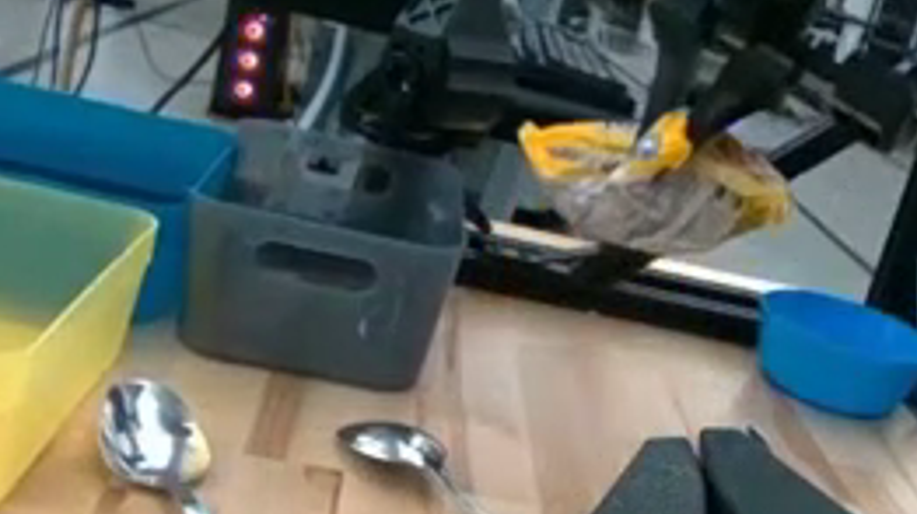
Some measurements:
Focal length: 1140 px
How long do you think the yellow food packet is (centimeters)? -> Roughly 12.1 cm at its longest.
